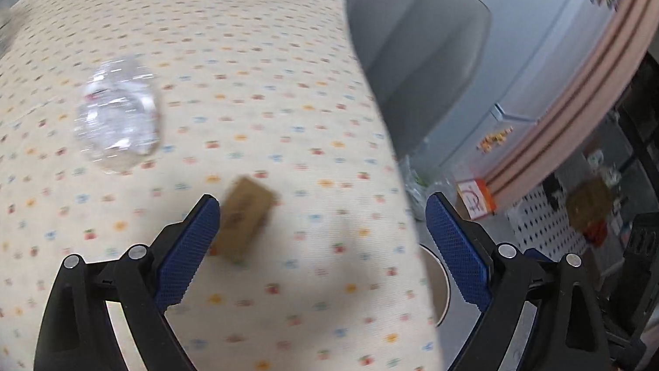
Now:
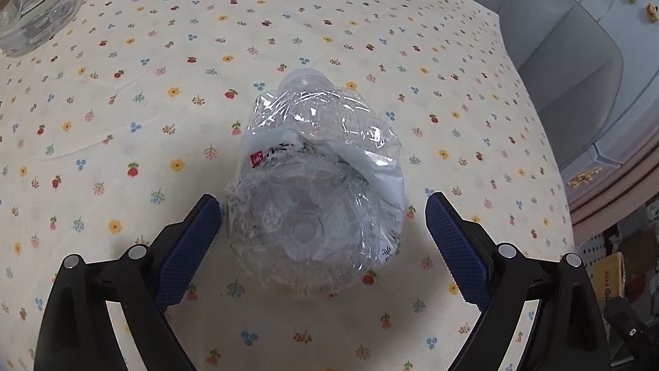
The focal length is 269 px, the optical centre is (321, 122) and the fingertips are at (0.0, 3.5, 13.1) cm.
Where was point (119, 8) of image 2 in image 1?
[38, 39]
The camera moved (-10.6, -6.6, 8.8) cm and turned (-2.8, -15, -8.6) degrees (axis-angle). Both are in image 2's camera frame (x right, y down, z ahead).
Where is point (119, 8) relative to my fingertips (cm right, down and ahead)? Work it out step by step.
Match in image 1: (38, 39)
Lens distortion: too large to triangulate
Depth ≈ 18.7 cm
Right of the camera ≈ -19.5 cm
Down from the camera ≈ -11.0 cm
Offset = (right, down, depth) - fingertips = (-19.5, -11.0, 18.7) - (0.0, 3.5, 13.1) = (-19.5, -14.5, 5.6) cm
Would the fingertips close on that exact spot? no
